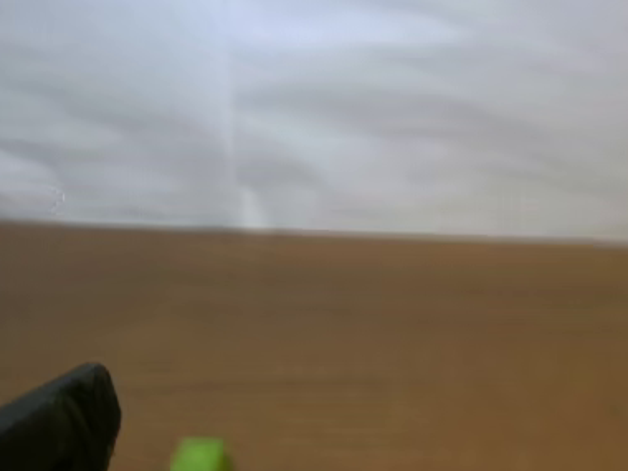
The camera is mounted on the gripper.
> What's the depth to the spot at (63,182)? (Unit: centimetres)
70.7 centimetres
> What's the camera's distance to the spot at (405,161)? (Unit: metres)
0.610 metres
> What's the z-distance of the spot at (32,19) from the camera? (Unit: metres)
0.619 metres
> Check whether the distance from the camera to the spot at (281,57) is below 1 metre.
yes
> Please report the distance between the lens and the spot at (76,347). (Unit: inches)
18.7 inches
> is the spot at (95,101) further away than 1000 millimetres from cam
no
